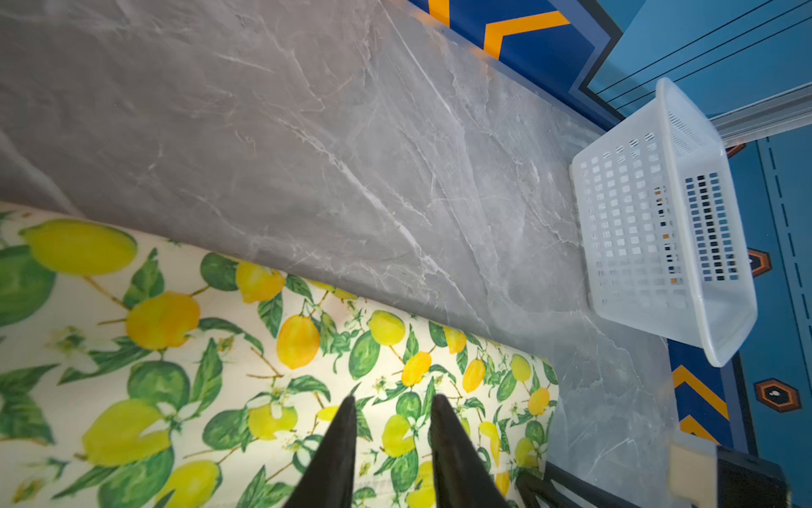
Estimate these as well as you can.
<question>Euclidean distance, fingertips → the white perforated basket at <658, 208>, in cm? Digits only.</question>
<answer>32.8</answer>
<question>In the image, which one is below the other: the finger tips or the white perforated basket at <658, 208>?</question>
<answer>the finger tips</answer>
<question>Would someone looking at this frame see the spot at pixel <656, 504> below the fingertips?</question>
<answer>yes</answer>
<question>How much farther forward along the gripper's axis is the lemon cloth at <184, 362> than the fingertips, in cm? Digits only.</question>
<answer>2.3</answer>
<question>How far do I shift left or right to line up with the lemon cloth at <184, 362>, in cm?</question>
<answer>left by 8.5</answer>
